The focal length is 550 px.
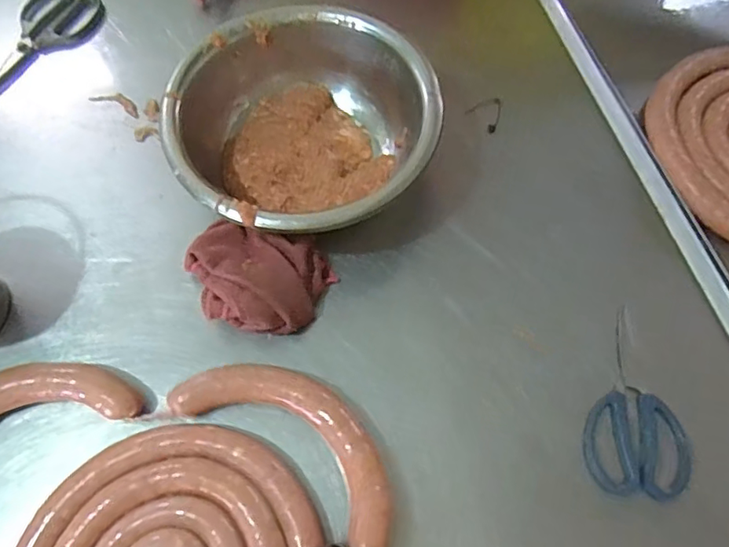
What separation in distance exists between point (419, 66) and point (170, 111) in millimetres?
274

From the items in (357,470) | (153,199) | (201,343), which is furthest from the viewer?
(153,199)

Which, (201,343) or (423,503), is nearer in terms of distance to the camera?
(423,503)

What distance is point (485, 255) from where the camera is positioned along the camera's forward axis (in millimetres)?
622

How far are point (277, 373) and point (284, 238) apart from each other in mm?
146

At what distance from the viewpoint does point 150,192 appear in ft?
2.13

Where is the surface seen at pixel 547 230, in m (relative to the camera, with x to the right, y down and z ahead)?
(0.210, -0.049, 0.629)

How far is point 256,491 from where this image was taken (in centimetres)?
49.7

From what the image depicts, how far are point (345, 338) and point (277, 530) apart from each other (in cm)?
19.9

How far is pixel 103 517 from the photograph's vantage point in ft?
1.61

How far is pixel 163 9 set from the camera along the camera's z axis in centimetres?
91.8

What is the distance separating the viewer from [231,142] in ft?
2.19

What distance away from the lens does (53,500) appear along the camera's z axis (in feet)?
1.63

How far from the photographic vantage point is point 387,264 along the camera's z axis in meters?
0.62

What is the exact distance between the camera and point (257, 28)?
24.86 inches

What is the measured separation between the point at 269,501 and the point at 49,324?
31.3 cm

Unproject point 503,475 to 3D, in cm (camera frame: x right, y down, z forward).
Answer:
(13.5, 19.6, 53.3)

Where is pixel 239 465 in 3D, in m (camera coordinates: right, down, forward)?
(-0.116, 0.177, 0.507)

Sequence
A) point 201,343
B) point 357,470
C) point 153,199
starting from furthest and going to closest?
point 153,199
point 201,343
point 357,470

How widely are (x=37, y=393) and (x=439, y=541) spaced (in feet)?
1.33

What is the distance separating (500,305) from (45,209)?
542 mm

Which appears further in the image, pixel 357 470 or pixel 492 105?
pixel 492 105

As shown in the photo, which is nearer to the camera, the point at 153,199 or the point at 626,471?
the point at 626,471
